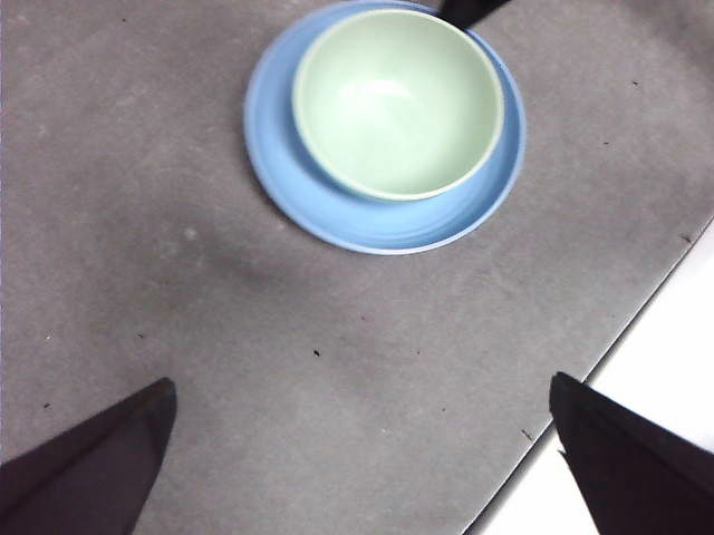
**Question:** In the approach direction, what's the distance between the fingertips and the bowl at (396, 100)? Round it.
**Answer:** 35 centimetres

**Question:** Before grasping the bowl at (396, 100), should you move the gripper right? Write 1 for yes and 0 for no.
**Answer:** 1

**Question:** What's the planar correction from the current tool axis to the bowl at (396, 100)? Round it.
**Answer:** 3 centimetres right and 5 centimetres up

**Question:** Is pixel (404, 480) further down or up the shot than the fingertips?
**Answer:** down

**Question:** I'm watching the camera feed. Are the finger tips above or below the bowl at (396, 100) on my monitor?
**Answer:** below

